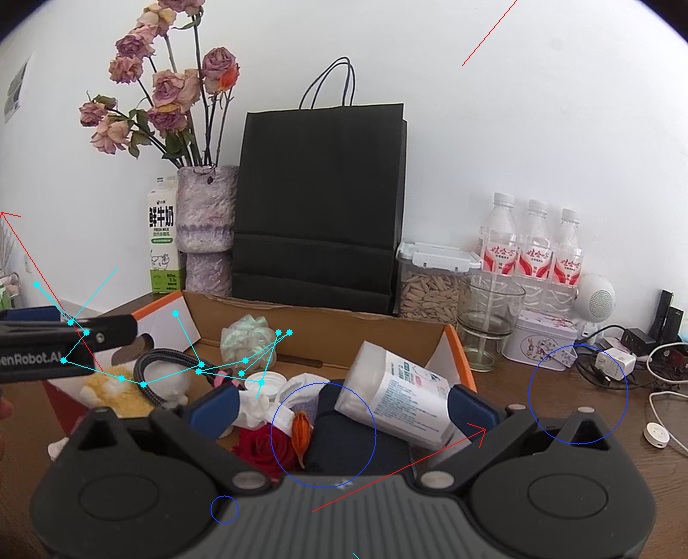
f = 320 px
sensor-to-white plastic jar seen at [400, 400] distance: 0.20 meters
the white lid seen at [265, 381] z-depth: 0.30 meters
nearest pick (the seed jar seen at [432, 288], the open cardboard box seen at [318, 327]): The open cardboard box
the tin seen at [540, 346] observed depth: 0.39 meters
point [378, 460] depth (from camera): 0.19 meters
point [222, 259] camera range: 0.53 meters
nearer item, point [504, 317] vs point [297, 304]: Point [504, 317]
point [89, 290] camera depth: 0.80 meters
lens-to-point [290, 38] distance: 0.44 meters
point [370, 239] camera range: 0.42 meters
